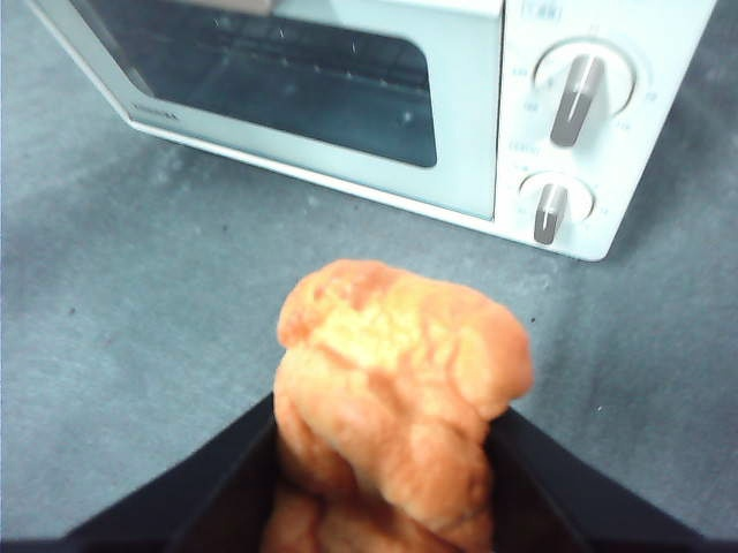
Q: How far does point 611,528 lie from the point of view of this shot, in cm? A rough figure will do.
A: 7 centimetres
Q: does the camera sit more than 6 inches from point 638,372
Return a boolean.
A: True
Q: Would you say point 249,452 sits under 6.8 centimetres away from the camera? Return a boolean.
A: False
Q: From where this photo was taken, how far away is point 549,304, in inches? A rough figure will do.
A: 13 inches
